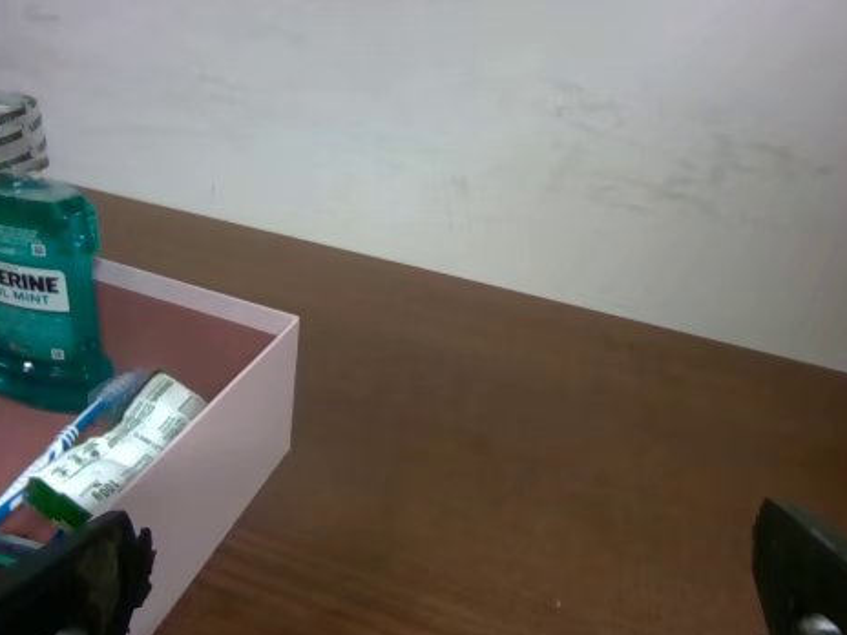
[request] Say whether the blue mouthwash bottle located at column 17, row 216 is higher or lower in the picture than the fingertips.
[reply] In the picture, the blue mouthwash bottle located at column 17, row 216 appears higher than the fingertips.
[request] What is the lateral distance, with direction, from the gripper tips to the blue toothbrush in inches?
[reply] Something like 6.9 in left.
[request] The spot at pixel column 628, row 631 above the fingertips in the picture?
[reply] No.
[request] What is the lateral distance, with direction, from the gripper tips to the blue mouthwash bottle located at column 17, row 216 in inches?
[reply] Something like 7.9 in left.
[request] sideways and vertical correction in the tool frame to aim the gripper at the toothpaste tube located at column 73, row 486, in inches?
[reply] It's 6.1 in left and 3.9 in down.
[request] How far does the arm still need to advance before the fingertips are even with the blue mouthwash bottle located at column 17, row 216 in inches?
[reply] 8.3 in from the fingertips.
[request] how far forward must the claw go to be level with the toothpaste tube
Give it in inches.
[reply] The toothpaste tube is 5.2 in ahead.
